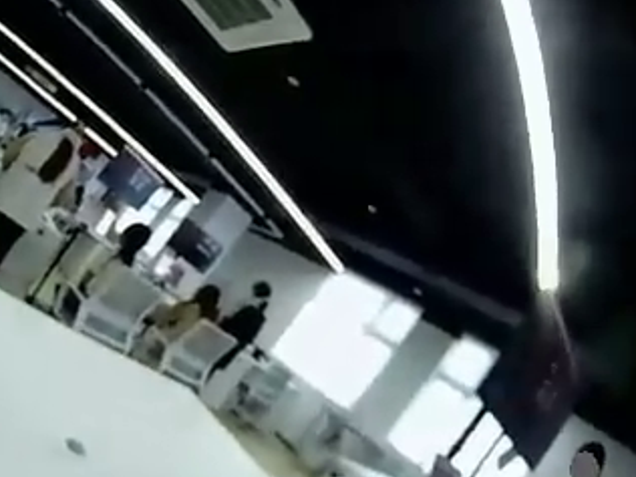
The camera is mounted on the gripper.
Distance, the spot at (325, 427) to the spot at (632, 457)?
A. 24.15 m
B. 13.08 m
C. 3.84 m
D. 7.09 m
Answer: C
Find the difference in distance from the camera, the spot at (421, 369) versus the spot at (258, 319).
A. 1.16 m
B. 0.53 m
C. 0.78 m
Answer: A
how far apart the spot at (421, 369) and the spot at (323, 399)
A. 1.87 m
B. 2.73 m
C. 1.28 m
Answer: C
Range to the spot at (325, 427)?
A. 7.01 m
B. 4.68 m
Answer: B
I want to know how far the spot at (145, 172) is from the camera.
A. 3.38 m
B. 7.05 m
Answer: A
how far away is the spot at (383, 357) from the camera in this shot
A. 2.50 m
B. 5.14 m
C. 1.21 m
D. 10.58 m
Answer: B
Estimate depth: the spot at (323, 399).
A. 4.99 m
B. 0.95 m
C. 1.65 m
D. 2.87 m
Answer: A
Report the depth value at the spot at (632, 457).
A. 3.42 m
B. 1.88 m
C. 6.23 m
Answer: A
